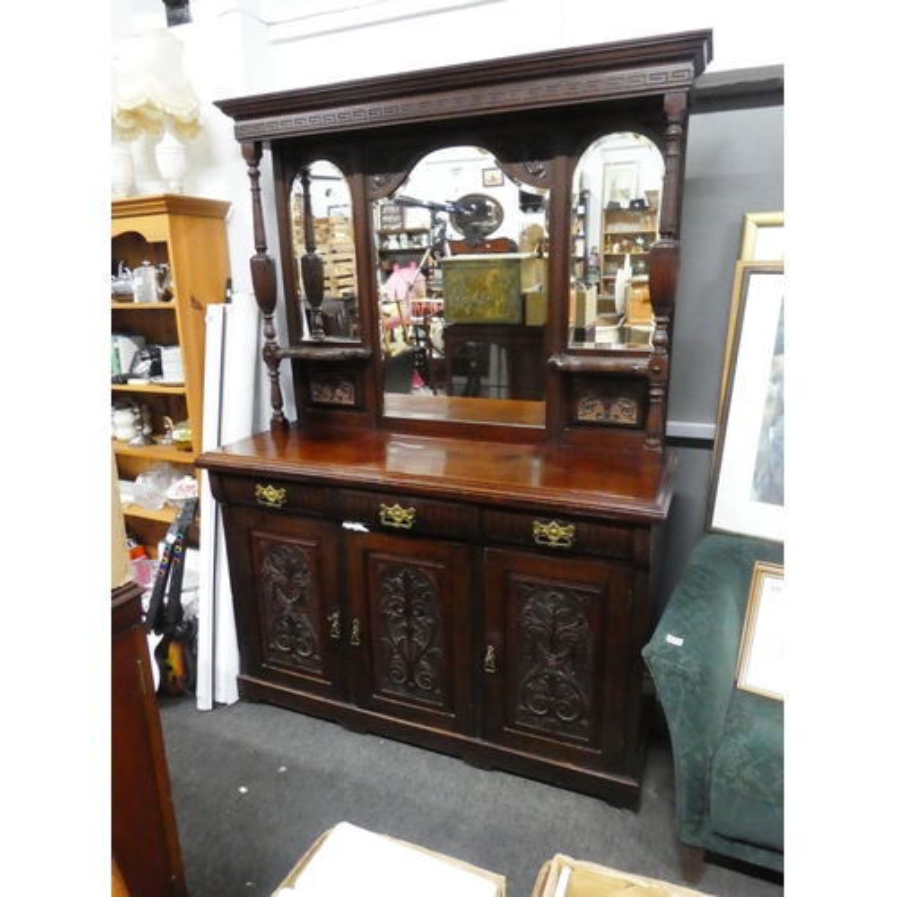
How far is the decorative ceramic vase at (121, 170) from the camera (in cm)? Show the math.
Opposite edges: (121, 142), (122, 198)
Actual size ≈ 19.9 cm
Apparent size = √((122 - 121)² + (198 - 142)²) = 56 px
Focal length ≈ 620 px
Depth = focal length × actual size / apparent size = 620 × 19.9 / 56 = 220.3 cm
